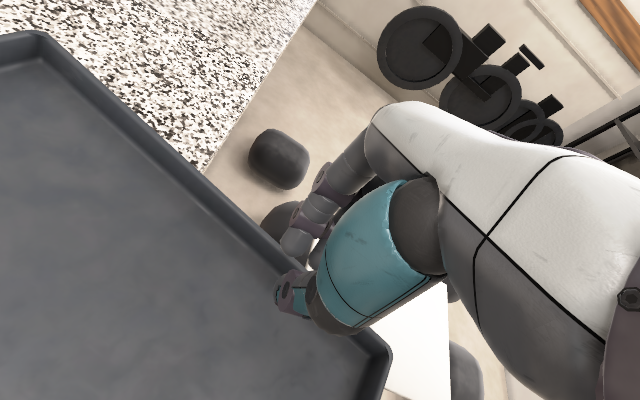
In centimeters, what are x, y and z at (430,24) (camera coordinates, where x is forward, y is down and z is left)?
(205.1, -108.9, -68.6)

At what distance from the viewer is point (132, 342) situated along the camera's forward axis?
0.976ft

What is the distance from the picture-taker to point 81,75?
0.361m

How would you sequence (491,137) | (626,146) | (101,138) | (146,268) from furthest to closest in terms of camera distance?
(626,146) > (101,138) > (146,268) > (491,137)

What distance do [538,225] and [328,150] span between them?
2.017 meters

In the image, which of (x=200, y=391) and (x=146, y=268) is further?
(x=146, y=268)

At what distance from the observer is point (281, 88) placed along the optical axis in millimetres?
2090

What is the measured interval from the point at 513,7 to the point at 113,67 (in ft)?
8.647

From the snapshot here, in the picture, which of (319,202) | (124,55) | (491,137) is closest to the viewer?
(491,137)

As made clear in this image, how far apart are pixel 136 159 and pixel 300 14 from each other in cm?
59.1

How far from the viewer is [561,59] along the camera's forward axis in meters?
2.393

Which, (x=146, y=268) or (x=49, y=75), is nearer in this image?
(x=146, y=268)

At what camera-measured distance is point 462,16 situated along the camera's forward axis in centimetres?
233.1

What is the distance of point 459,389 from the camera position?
139.2 cm

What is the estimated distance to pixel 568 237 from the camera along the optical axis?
6.3 cm

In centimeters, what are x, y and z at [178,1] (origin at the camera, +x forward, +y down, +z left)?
(57.0, -34.2, 24.4)

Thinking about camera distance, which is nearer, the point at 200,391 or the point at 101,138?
the point at 200,391

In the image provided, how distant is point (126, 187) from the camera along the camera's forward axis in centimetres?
36.0

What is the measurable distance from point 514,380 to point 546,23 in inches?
91.15

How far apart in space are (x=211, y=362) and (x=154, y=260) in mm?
117

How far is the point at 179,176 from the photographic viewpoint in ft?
1.271

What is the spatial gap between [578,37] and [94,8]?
2.892 metres

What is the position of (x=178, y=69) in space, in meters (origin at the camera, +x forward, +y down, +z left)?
(0.498, -0.197, 0.213)
